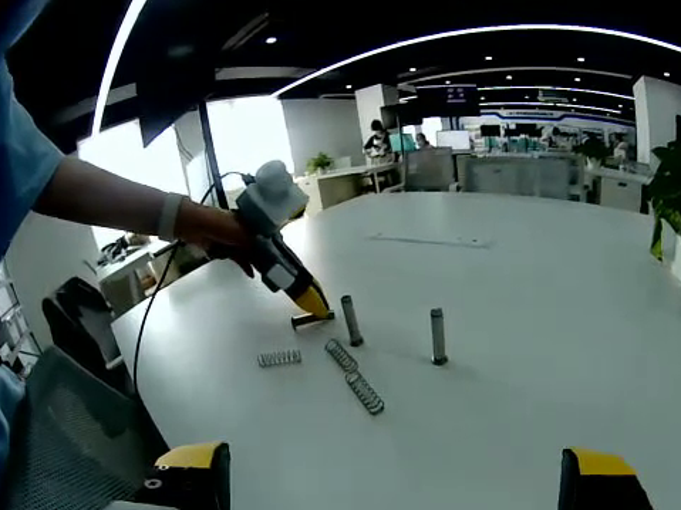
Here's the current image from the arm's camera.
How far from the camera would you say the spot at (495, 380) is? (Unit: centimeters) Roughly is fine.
It's about 23 centimeters away.

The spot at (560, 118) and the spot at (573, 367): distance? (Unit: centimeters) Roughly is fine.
About 643 centimeters.

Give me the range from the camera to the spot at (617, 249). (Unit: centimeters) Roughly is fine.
I'd say 42 centimeters.

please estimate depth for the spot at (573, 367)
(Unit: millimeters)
I'd estimate 212 millimeters.

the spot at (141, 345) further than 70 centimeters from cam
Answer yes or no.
no

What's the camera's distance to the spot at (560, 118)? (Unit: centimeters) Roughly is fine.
Somewhere near 435 centimeters.

